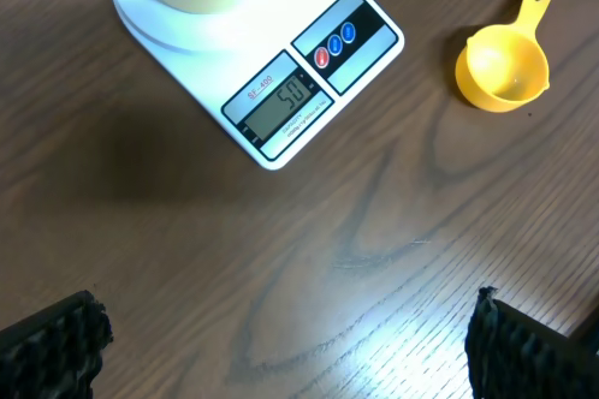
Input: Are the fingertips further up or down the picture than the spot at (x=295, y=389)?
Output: Up
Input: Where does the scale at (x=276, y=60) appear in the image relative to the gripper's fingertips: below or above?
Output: Above
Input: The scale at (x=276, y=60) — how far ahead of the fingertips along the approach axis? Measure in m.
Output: 0.232 m
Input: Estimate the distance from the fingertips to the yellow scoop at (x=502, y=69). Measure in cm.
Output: 29.7 cm
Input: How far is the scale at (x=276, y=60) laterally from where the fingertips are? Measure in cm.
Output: Left: 1.1 cm
